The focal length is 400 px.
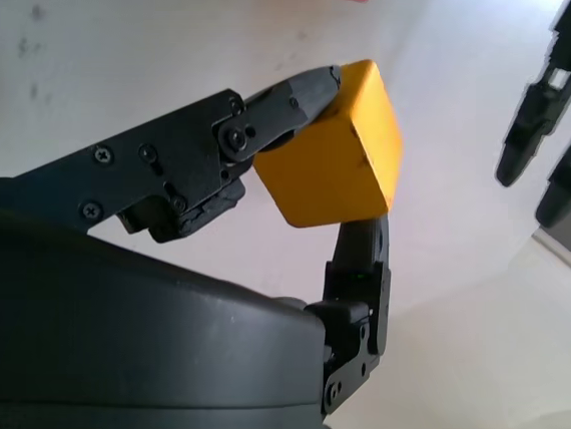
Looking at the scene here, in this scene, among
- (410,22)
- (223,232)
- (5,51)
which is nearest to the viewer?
(5,51)

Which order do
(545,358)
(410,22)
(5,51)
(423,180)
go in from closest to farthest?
(5,51) → (410,22) → (423,180) → (545,358)

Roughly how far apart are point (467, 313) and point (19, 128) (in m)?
1.104

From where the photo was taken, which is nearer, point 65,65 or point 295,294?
point 65,65

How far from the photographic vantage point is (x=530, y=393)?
3.062 ft

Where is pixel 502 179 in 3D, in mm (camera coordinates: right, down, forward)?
(203, -32, 364)

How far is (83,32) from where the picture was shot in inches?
8.31

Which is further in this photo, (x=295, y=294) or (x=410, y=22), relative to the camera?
(x=295, y=294)

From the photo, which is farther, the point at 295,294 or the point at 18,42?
the point at 295,294

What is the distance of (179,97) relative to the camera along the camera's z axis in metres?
0.260

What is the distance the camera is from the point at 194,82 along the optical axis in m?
0.258

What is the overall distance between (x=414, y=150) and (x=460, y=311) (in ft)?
2.620

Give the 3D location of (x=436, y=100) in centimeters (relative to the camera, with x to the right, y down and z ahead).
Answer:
(14.5, -10.9, 37.6)

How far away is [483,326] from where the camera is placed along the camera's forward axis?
104.4 centimetres

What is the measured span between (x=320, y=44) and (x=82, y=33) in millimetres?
151

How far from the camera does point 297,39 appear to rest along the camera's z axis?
0.270 metres

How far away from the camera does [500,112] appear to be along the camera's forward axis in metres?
0.436

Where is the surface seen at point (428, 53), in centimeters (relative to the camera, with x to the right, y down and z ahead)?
(12.1, -13.6, 33.1)

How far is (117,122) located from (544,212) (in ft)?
1.087

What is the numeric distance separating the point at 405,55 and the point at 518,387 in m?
0.953

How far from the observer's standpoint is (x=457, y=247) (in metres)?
0.642

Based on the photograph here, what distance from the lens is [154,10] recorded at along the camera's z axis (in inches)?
8.65

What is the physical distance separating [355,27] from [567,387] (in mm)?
1104
